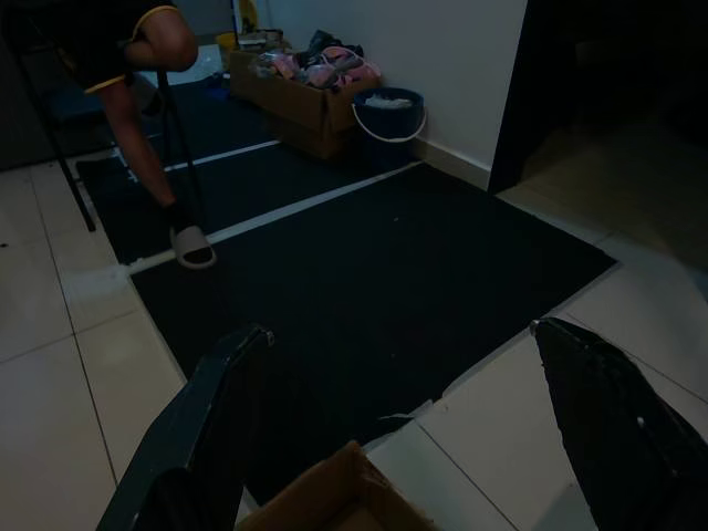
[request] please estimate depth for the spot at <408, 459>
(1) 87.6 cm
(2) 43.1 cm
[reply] (1)
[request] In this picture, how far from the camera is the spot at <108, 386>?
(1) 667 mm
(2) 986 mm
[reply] (2)
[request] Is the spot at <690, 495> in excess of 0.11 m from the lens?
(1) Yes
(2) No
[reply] (2)
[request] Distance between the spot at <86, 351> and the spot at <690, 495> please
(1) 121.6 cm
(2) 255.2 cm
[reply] (1)
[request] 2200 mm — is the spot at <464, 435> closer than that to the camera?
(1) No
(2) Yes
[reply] (2)
